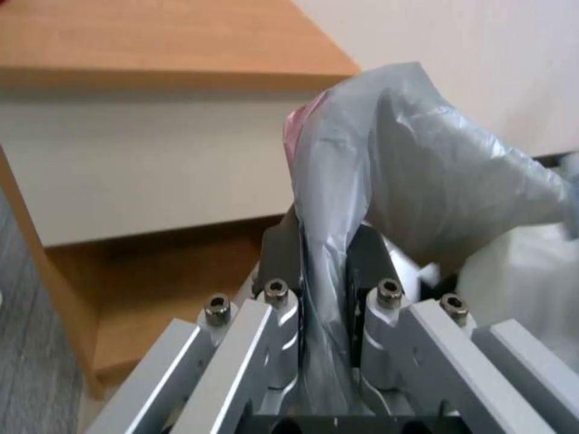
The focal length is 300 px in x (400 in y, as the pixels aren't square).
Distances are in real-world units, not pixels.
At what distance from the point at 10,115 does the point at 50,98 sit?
0.120ft

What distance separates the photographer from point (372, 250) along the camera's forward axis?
0.109m

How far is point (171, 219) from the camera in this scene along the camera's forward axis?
37.5cm

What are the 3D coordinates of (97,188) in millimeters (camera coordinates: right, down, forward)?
(-213, -23, 322)

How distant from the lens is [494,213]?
6.02 inches

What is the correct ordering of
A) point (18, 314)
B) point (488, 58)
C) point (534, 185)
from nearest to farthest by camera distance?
point (534, 185)
point (18, 314)
point (488, 58)

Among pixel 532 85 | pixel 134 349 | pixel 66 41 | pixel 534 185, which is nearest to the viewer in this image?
pixel 534 185

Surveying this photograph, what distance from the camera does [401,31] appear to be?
29.71 inches

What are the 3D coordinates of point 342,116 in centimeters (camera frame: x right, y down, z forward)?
(2.0, -2.9, 11.4)

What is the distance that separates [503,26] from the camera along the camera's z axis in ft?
2.841

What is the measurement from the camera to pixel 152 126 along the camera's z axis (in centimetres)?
30.6

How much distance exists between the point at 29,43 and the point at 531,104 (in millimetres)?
1438

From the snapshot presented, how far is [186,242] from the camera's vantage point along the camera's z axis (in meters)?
0.664

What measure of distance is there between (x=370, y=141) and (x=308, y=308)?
0.057 meters

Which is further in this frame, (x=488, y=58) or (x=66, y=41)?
(x=488, y=58)

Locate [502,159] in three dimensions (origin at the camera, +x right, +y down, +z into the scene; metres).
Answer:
(0.103, -0.021, 0.141)

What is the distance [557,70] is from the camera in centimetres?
105.6

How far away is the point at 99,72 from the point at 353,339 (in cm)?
27.8

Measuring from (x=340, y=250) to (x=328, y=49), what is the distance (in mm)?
336

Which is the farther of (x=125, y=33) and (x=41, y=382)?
(x=41, y=382)

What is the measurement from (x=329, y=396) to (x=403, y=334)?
3.5cm

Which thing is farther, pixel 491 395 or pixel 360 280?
pixel 360 280

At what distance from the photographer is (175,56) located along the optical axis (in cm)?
30.0
